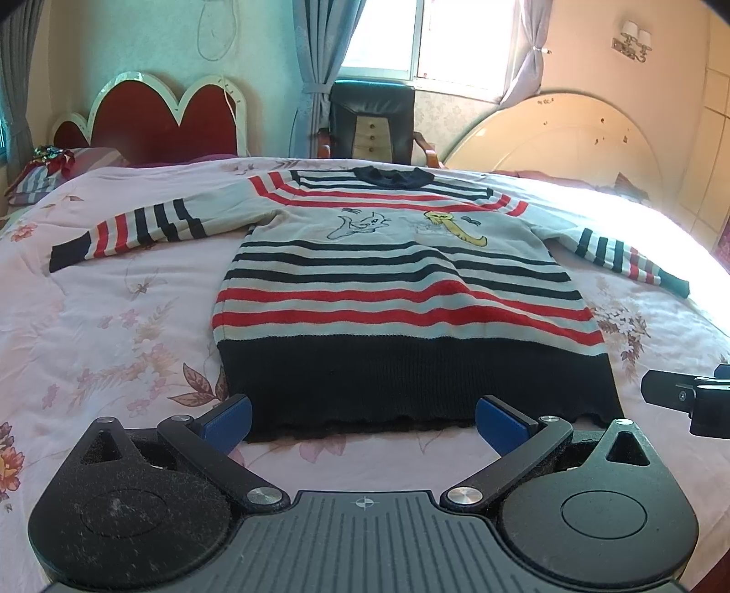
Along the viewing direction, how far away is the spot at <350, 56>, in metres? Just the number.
1.482
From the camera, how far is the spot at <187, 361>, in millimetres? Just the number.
271
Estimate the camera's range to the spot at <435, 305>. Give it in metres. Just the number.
0.339
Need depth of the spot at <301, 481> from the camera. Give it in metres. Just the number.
0.205
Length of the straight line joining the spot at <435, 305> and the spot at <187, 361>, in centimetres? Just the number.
24.2
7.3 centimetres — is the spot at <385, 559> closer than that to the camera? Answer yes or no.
yes
